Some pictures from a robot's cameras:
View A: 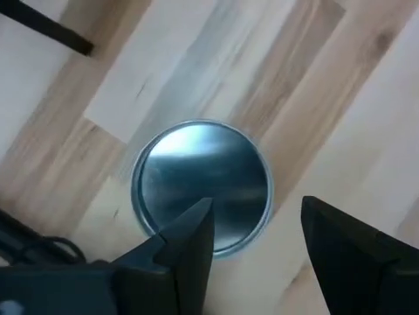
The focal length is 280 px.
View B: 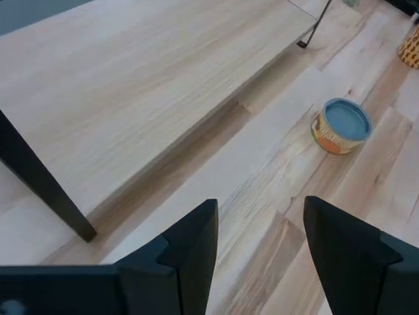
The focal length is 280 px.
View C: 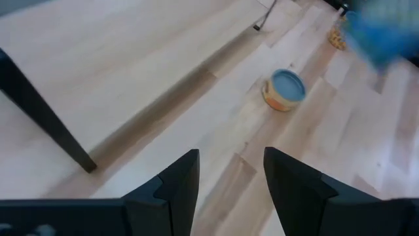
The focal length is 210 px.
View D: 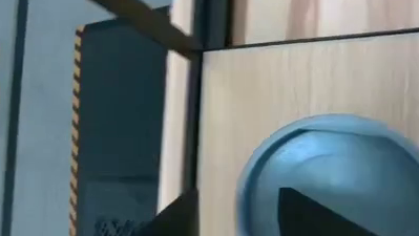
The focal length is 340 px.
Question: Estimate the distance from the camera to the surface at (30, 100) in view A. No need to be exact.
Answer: 24 cm.

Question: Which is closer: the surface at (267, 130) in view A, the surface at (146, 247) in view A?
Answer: The surface at (146, 247) in view A.

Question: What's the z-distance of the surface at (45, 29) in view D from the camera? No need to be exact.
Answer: 162 cm.

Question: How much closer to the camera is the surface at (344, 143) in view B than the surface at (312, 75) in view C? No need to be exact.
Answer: 11 cm.

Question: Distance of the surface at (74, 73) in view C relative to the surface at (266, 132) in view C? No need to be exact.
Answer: 27 cm.

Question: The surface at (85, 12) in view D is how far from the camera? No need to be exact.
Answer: 152 cm.

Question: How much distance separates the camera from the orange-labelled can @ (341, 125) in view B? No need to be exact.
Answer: 33 cm.

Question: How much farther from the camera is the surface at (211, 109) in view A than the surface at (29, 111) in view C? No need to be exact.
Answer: 11 cm.

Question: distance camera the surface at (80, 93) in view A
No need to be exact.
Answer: 24 cm.

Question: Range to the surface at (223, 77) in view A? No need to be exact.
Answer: 23 cm.

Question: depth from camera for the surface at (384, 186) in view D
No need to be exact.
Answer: 10 cm.

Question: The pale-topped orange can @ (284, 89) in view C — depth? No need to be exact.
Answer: 35 cm.

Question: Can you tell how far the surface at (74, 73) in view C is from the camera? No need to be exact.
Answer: 24 cm.

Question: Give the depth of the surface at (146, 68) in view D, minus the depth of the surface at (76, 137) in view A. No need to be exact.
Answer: 104 cm.

